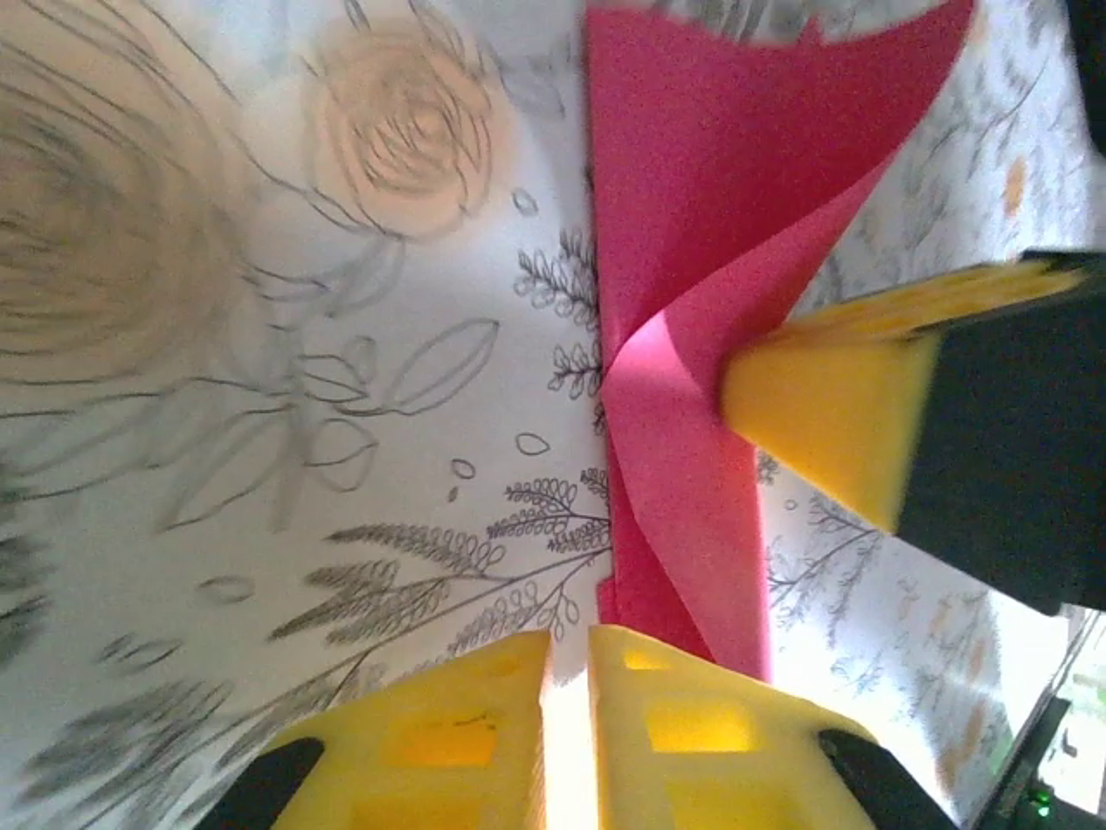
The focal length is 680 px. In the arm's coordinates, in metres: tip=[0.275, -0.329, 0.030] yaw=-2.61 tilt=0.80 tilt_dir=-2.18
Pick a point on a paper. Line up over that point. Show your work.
Paper: at (738, 154)
Spot straight below the gripper: (491, 620)
Gap right in the image ~ 0.055 m
Gap up in the image ~ 0.077 m
Image right, in the arm's axes = (cos(yaw), sin(yaw)) = (cos(-2.61), sin(-2.61)) = (-0.862, -0.507)
Image up, in the arm's axes = (-sin(yaw), cos(yaw)) = (0.507, -0.862)
Move = gap right * image right + gap up * image up = 0.055 * (-0.862, -0.507) + 0.077 * (0.507, -0.862) = (-0.008, -0.094) m
Goal = tip + move = (0.275, -0.329) + (-0.008, -0.094) = (0.267, -0.423) m
Distance to move = sqrt((-0.008)**2 + (-0.094)**2) = 0.094 m
Lined up before moving (within 0.02 m)? 0.094 >= 0.02, so no
